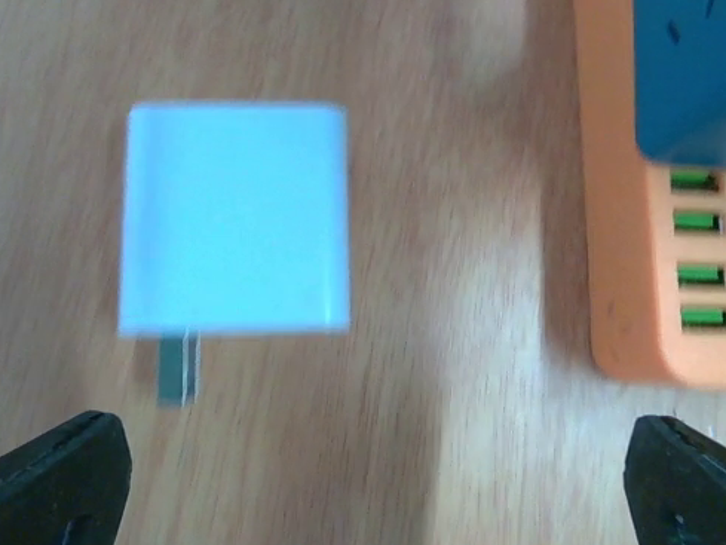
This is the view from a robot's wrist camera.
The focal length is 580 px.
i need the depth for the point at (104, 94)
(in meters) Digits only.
0.154

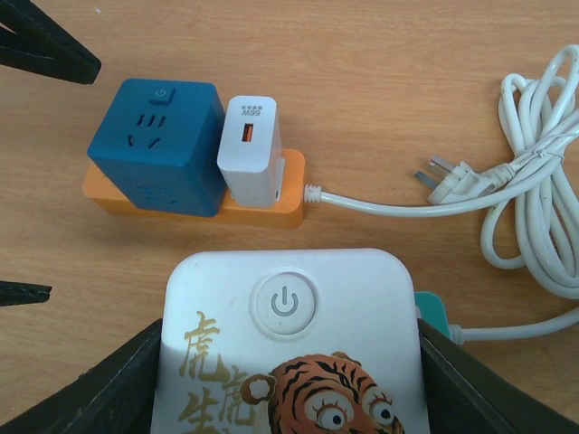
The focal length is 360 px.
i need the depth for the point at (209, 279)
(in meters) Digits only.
0.082

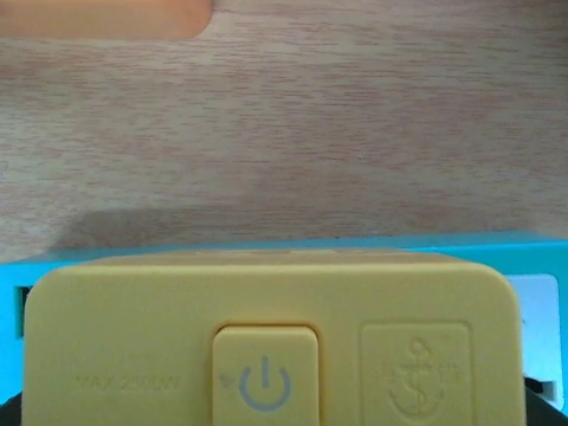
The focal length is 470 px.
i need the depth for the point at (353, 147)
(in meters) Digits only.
0.142

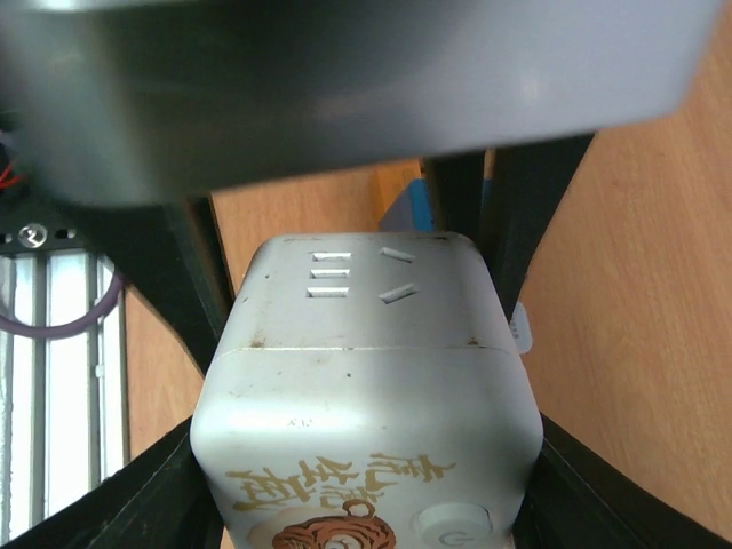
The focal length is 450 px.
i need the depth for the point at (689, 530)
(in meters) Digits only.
0.053

